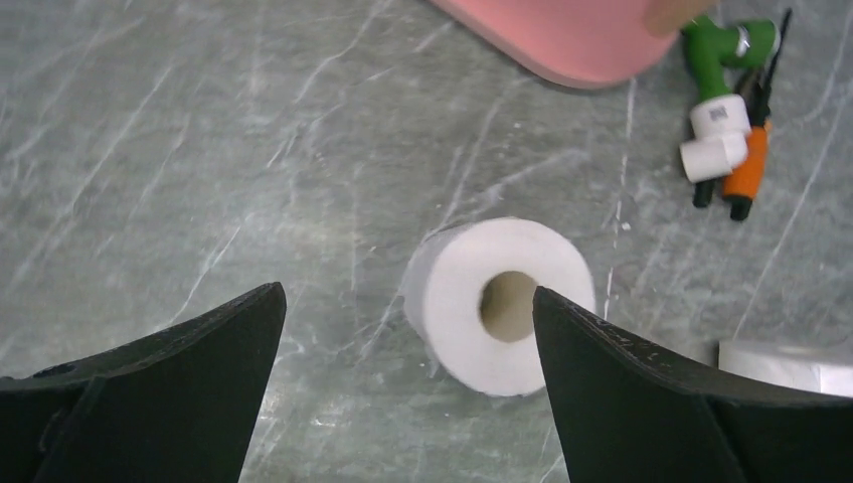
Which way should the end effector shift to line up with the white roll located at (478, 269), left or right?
Right
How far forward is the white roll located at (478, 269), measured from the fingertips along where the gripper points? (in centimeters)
6.4 centimeters
